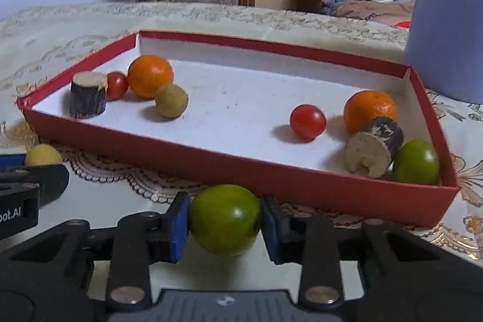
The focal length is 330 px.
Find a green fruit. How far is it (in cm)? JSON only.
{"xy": [225, 219], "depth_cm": 12.5}
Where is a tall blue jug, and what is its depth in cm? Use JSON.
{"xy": [474, 5], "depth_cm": 28.0}
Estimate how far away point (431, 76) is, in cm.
34.4
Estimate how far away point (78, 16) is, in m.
0.63
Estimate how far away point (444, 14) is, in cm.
31.3
